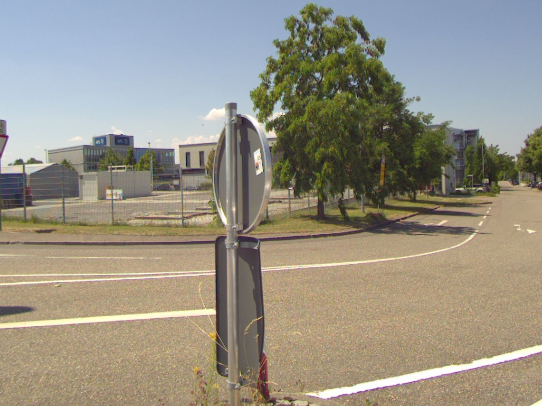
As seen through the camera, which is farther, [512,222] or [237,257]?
[512,222]

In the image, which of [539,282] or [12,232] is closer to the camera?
[539,282]

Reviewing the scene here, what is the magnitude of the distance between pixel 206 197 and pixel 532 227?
20.7m

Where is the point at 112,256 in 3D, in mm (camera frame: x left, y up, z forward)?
(3023, -995, 8712)

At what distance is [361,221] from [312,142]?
3.57 metres

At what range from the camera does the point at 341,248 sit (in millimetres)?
11317

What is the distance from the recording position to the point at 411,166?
3064 cm

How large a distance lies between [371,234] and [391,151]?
56.4 ft

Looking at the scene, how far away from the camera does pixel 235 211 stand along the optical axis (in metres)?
2.43

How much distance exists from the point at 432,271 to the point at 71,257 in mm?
6517

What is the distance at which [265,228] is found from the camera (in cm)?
1510

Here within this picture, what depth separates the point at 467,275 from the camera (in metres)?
8.48

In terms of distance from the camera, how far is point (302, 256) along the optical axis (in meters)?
9.90

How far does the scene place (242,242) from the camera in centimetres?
1255

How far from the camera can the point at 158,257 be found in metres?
9.02

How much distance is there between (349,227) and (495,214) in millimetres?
14529

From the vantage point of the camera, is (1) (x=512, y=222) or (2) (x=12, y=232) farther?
(1) (x=512, y=222)

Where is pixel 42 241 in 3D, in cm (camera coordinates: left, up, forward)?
(579, -94, 1134)

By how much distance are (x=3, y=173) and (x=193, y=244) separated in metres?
34.9

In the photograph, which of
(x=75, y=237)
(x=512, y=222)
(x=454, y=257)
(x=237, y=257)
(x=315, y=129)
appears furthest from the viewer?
(x=512, y=222)

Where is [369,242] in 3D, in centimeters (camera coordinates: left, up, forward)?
(-257, -98, 1282)

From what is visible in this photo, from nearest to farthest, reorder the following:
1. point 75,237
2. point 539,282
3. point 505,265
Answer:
point 539,282, point 505,265, point 75,237

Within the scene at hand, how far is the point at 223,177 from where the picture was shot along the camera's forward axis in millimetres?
2431
